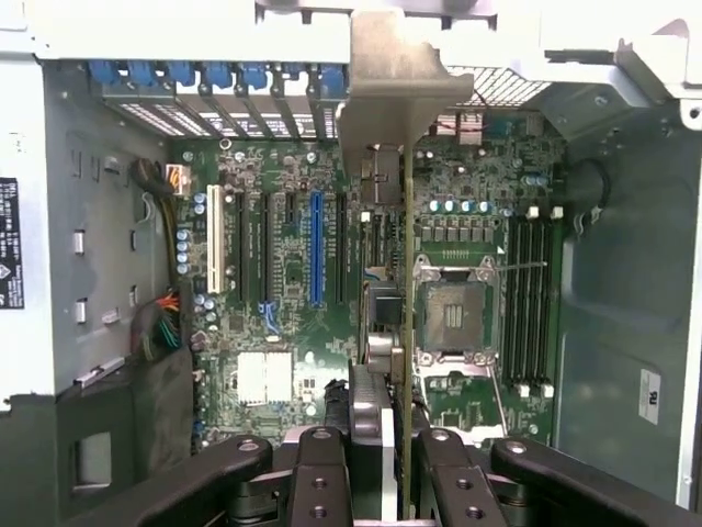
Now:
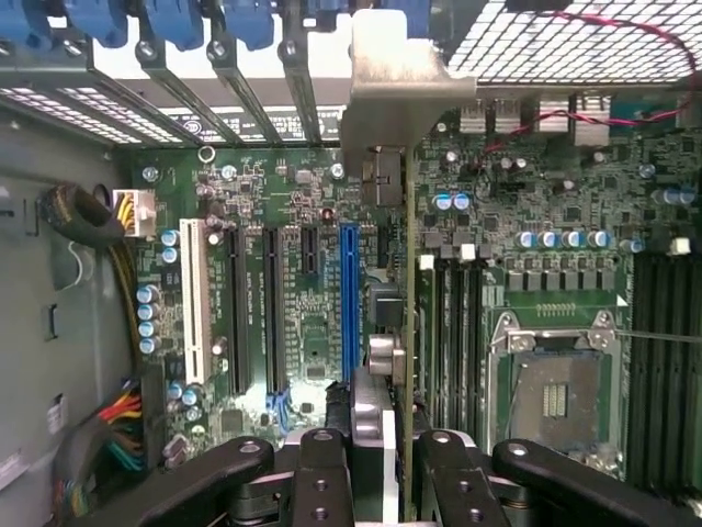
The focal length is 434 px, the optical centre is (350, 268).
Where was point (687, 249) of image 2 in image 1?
[536, 214]
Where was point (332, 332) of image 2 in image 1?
[305, 264]
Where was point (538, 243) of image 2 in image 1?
[443, 208]
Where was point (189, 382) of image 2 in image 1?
[209, 292]
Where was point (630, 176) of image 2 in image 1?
[506, 166]
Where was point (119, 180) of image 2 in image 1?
[167, 160]
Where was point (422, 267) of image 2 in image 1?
[363, 220]
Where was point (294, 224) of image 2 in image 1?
[281, 191]
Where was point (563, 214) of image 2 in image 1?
[460, 190]
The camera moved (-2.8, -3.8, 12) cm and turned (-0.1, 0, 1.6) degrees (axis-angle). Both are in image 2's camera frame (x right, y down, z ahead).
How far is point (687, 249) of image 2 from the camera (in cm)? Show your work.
Same point in image 1: (536, 214)
Lens distortion: small
Corrected for the turn = (536, 214) rotated by (0.1, 0, -1.6) degrees = (534, 208)
Parallax in x = 534 − 687 = -153 px
Pixels from centre = 534 − 350 = 184 px
Depth = (focal length × move right − pixels from centre × move ahead) ÷ parallax = (434 × (-2.8) − 184 × 12) ÷ (-153) = (-1215.2 − 2208) ÷ (-153) = -3423.2 ÷ (-153) = 22.4 cm
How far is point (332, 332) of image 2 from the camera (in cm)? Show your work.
Same point in image 1: (305, 264)
Lens distortion: small
Corrected for the turn = (305, 264) rotated by (0.1, 0, -1.6) degrees = (305, 265)
Parallax in y = 265 − 332 = -67 px
Pixels from centre = 265 − 268 = -3 px
Depth = (focal length × move down − pixels from centre × move ahead) ÷ parallax = (434 × (-3.8) − (-3) × 12) ÷ (-67) = (-1649.2 − (-36)) ÷ (-67) = -1613.2 ÷ (-67) = 24.1 cm
